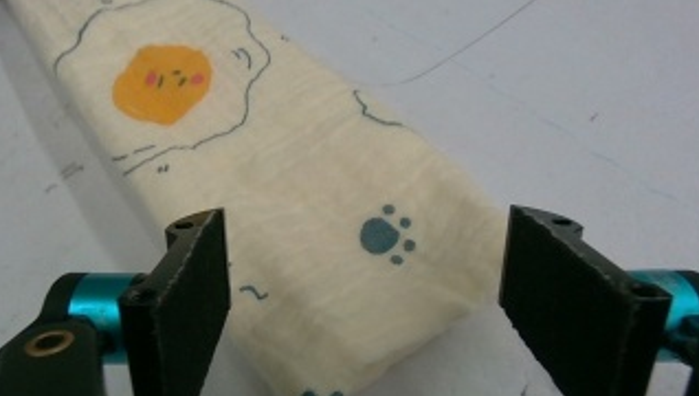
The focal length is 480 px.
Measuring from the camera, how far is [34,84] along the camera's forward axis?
196mm

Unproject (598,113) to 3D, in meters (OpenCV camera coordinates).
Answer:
(0.085, -0.029, 0.172)

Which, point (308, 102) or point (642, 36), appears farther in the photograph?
point (642, 36)

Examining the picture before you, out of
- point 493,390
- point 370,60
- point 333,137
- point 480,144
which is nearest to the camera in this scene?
point 493,390

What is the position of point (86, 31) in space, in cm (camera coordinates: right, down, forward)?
(-9.4, -5.9, 16.7)

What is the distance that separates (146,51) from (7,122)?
0.074m

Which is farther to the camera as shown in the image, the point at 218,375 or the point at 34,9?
the point at 34,9

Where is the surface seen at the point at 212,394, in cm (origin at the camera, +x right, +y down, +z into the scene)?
(-3.6, 5.2, 12.1)

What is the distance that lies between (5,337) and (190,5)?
127 millimetres

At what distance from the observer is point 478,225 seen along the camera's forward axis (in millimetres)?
122

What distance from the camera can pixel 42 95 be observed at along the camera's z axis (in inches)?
7.55

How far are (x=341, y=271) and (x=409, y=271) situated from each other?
0.017m

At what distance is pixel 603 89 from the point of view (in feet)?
0.586

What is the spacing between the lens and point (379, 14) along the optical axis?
0.209 meters

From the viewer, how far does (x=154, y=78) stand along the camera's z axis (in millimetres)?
155

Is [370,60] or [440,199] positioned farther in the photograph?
[370,60]

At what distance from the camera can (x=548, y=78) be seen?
0.183m

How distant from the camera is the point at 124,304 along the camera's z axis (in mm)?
63

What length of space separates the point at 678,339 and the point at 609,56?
0.476ft

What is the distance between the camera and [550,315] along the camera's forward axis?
0.272 ft

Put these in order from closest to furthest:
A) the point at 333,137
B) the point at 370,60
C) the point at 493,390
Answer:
the point at 493,390
the point at 333,137
the point at 370,60

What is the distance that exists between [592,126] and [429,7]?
8.5 cm
